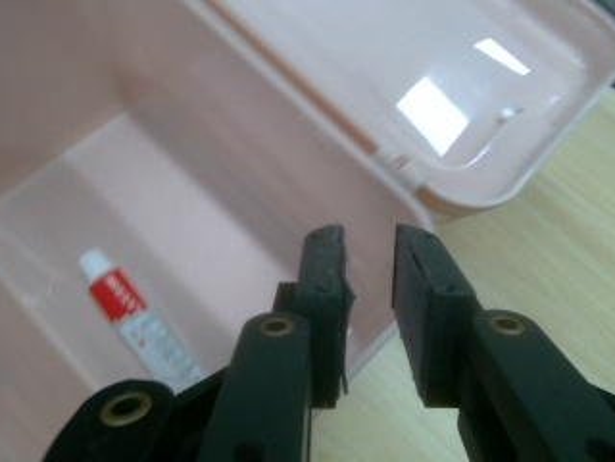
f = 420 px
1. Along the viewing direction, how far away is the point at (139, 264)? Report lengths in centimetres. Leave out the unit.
26
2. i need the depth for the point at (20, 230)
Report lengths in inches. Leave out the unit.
10
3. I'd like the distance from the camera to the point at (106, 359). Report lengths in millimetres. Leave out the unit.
246
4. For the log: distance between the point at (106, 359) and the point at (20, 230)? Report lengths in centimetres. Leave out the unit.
10
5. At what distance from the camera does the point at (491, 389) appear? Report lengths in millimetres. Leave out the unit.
59
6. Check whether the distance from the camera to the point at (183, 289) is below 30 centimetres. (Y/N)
Y
